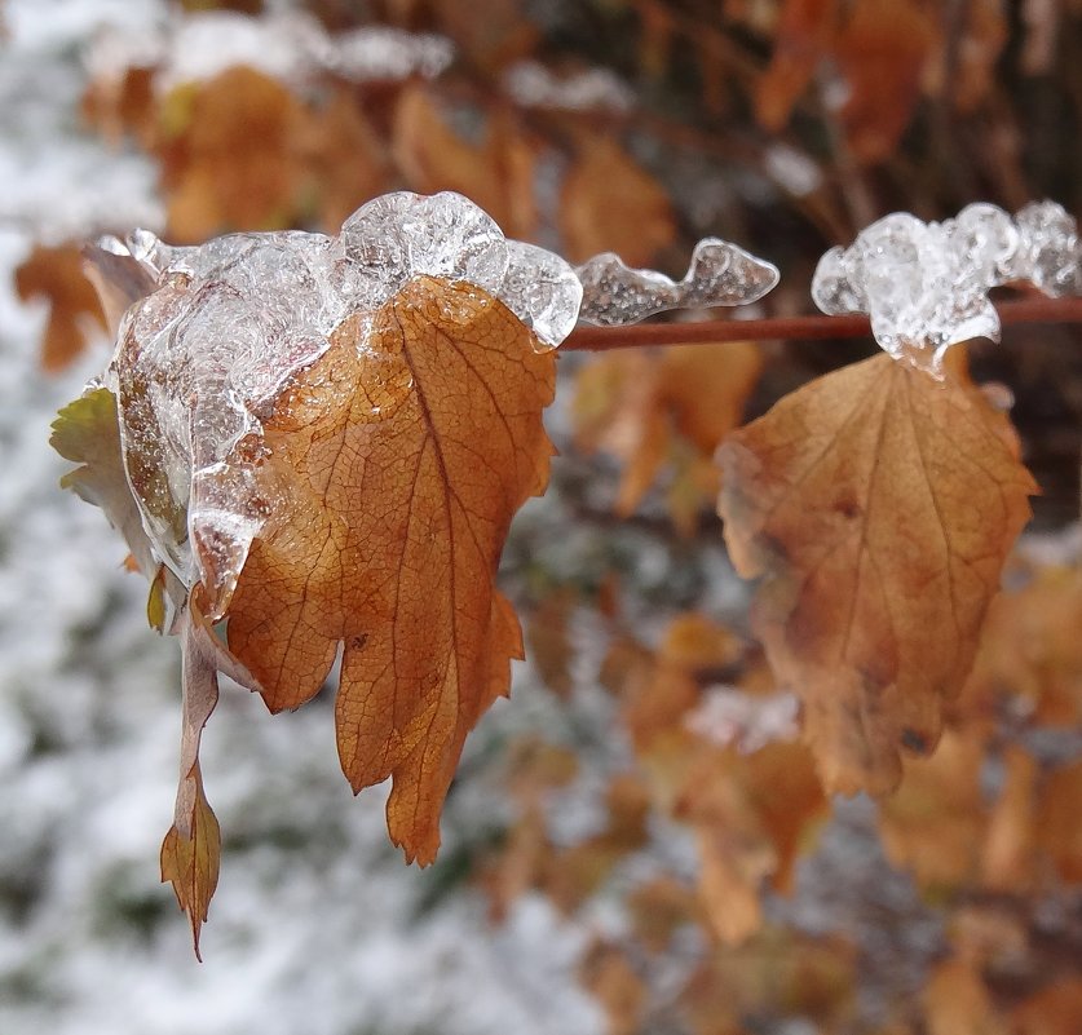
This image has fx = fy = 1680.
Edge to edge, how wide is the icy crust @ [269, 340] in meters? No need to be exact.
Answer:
0.02m.
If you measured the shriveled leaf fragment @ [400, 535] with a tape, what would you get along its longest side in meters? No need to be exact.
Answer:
0.04m.
